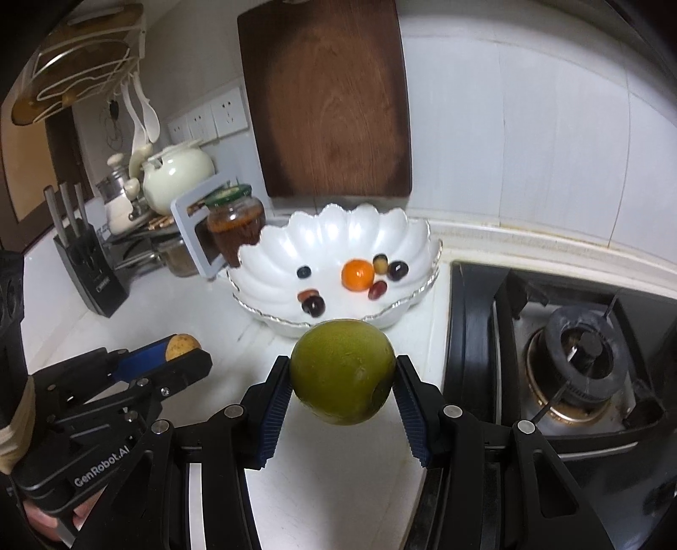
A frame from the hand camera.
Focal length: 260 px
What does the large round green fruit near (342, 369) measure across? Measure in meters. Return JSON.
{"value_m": 0.044}
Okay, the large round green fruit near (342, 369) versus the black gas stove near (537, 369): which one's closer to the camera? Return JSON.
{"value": "large round green fruit"}
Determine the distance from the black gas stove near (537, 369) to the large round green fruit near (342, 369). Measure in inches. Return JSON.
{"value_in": 9.2}
